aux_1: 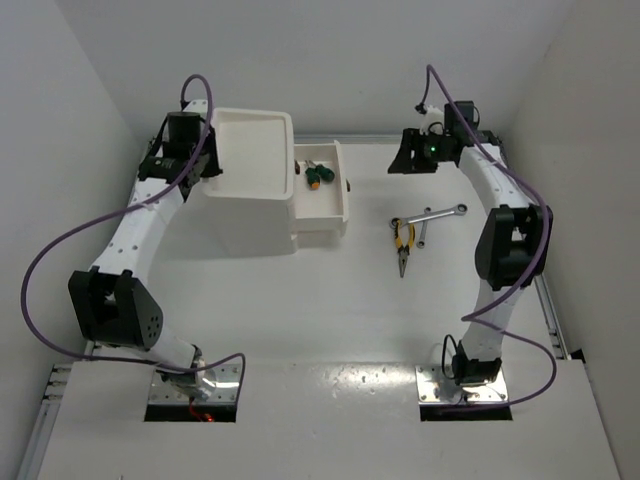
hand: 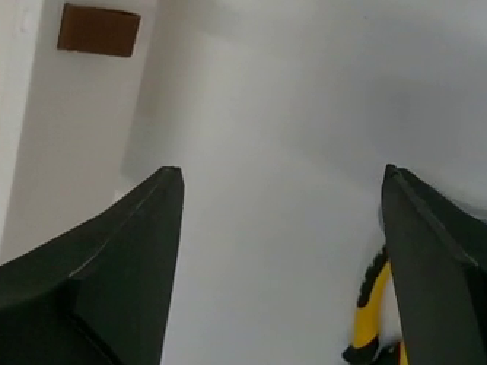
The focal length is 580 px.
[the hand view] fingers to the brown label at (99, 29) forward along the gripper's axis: 0.111 m.
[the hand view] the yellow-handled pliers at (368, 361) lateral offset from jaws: 0.046 m right.
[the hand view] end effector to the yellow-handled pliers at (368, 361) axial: 0.018 m.
